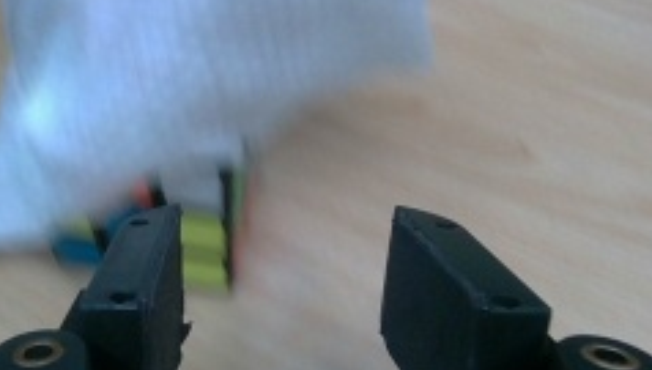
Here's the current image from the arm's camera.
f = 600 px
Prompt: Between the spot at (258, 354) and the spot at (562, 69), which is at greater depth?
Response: The spot at (562, 69)

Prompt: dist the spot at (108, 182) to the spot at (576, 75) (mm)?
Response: 198 millimetres

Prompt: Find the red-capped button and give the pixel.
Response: I can't answer that: there isn't a red-capped button in the photo.

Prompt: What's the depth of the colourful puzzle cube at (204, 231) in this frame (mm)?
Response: 160 millimetres

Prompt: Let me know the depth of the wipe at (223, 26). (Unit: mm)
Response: 130 millimetres

